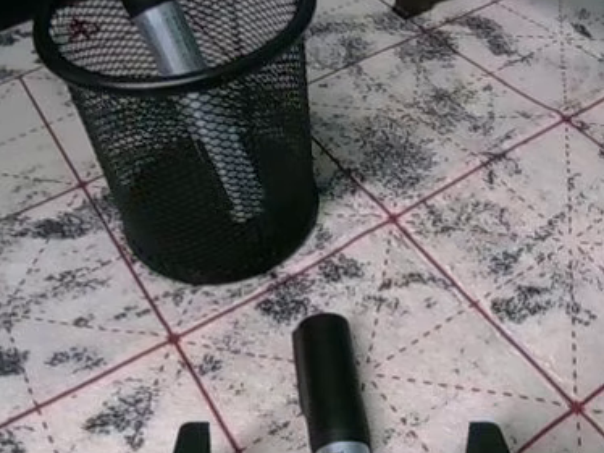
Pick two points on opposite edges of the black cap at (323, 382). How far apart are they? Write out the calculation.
Real size ≈ 1.9 cm
Edge pixels: (298, 387), (355, 376)
Size in pixels = √((355 - 298)² + (387 - 376)²) = 58 px
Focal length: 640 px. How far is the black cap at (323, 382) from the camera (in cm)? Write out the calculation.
Depth = focal length · real size / size in pixels = 640 · 1.9 / 58 = 21.0 cm
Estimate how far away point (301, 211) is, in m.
0.249
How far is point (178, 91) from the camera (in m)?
0.175
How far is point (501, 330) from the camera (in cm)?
22.7
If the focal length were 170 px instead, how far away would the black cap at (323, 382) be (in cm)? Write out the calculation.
Depth = focal length · real size / size in pixels = 170 · 1.9 / 58 = 5.6 cm
